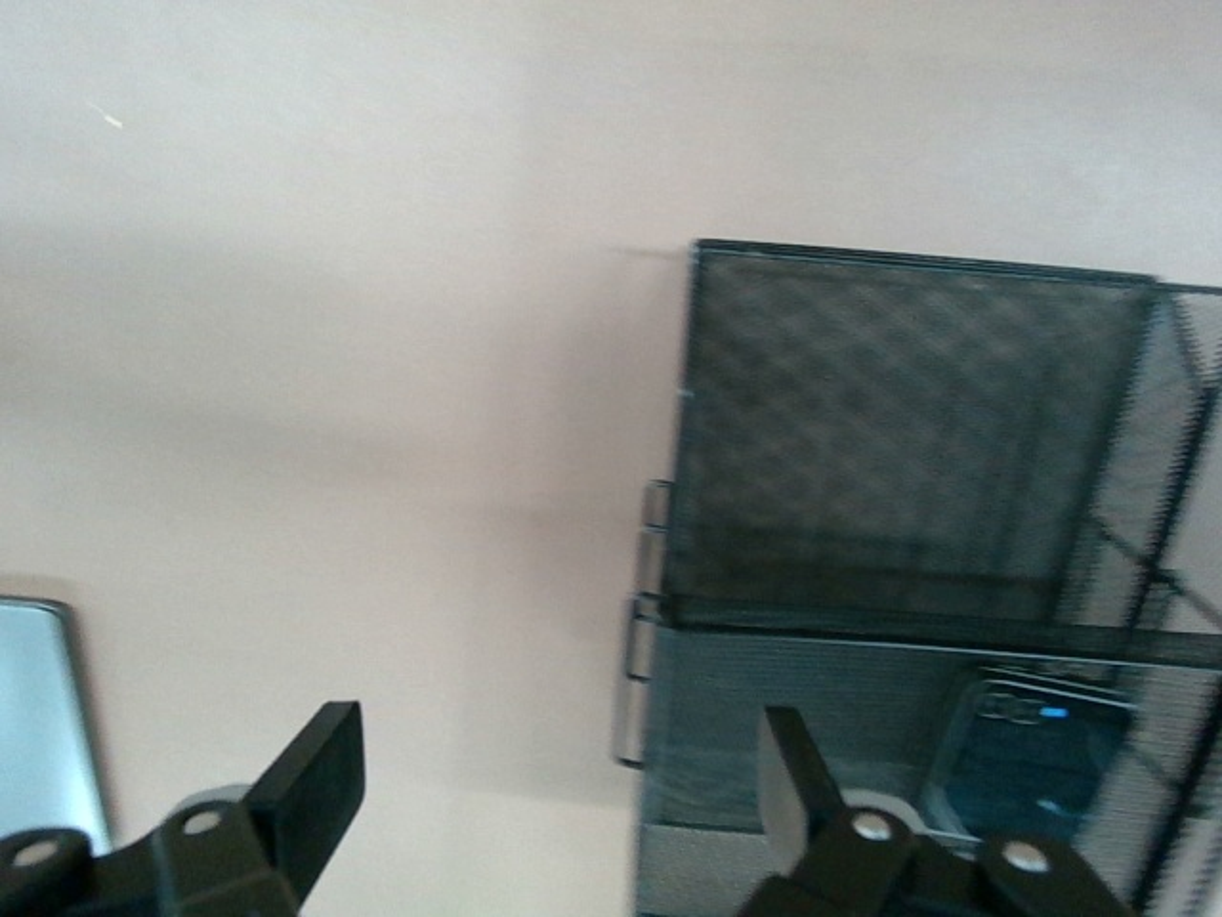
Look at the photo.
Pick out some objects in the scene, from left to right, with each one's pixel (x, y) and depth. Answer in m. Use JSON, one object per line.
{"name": "light blue smartphone", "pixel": [48, 768], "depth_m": 0.510}
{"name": "black mesh organizer", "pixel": [928, 511], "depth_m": 0.426}

